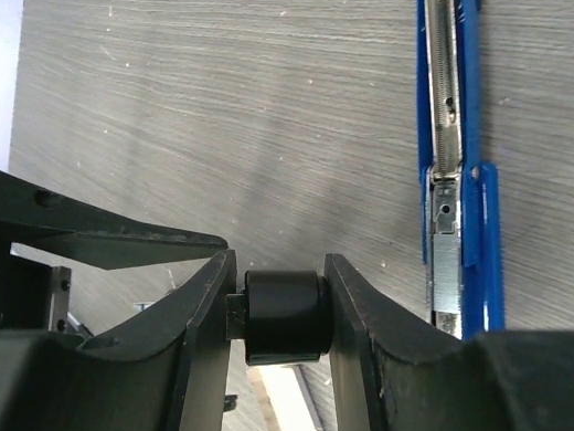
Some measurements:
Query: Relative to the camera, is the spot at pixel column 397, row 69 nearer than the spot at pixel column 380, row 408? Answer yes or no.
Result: no
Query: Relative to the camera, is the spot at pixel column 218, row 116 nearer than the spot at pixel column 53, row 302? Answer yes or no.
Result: no
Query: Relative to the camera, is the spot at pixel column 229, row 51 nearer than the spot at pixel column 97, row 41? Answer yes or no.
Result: yes
